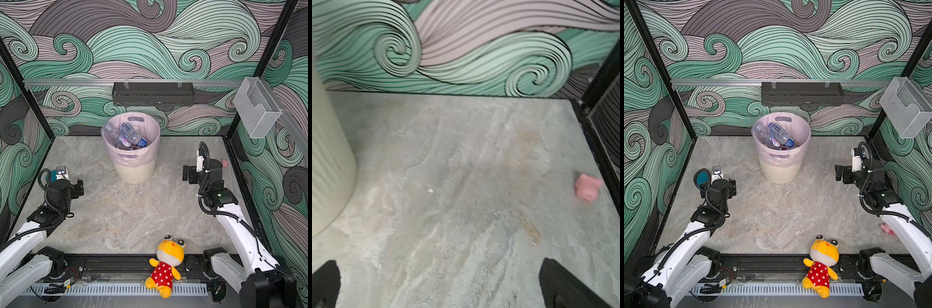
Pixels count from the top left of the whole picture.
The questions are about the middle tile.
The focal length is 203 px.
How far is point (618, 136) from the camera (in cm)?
43.7
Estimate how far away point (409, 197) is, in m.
0.359
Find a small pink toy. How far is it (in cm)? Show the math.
Position in the image: (587, 188)
Edge pixels: (582, 198), (591, 176)
Span in pixels = sqrt((591 - 582)^2 + (198 - 176)^2) = 24 px
Actual span: about 3.9 cm
Depth = focal length * actual span / span in pixels = 203 * 3.9 / 24 = 33.0 cm
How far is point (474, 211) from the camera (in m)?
0.343
